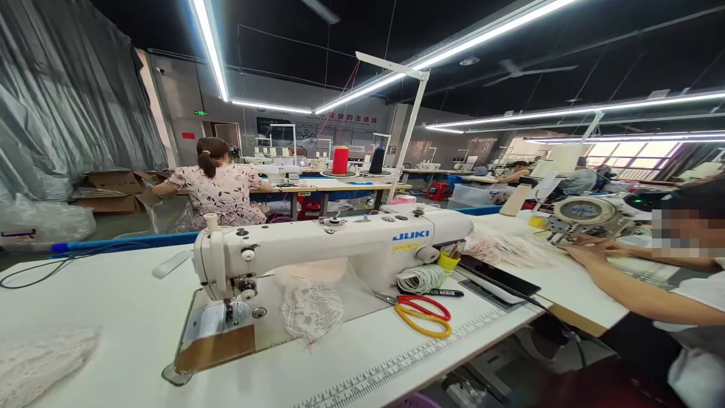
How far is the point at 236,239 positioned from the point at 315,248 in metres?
0.111

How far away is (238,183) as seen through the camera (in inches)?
37.05

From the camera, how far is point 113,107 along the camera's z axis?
1.867 meters

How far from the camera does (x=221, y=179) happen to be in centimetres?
87.5

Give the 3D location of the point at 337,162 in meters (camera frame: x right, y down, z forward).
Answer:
(-0.081, -0.169, 0.573)

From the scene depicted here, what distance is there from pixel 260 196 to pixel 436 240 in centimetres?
150.2

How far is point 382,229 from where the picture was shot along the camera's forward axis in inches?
13.72

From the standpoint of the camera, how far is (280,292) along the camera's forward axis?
0.358 meters

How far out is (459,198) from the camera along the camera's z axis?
3.960m

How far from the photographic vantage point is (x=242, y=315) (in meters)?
0.295

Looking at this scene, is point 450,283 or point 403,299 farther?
point 450,283

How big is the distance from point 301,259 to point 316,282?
17.8 centimetres

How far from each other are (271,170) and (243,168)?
1.522 ft

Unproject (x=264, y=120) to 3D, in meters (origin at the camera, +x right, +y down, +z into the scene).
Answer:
(-2.812, -3.191, 4.992)

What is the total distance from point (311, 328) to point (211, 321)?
17.3 cm

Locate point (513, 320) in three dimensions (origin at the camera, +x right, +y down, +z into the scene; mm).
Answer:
(284, 303, 436)

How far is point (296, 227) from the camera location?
28.4 cm

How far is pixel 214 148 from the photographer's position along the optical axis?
91.9cm

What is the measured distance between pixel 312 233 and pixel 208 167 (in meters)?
0.986
